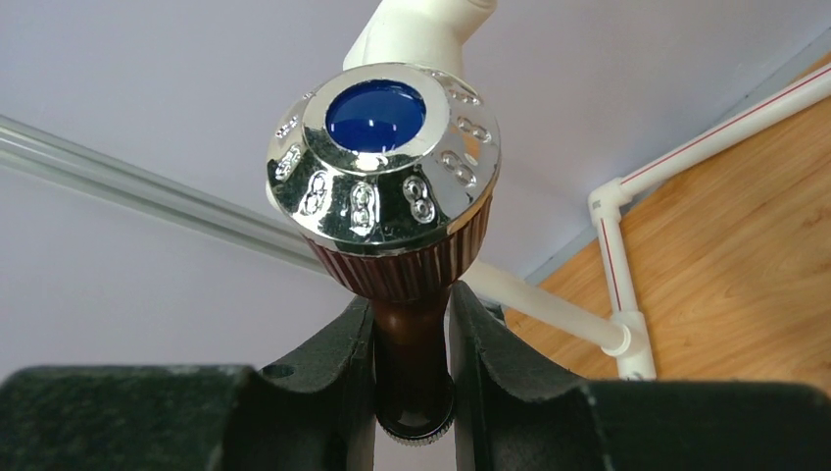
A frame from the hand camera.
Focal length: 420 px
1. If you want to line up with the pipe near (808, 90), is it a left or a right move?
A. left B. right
B.
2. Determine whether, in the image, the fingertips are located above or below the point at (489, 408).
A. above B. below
A.
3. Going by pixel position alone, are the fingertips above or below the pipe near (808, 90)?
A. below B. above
A.
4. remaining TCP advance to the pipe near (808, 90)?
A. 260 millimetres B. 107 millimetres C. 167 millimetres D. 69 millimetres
A.
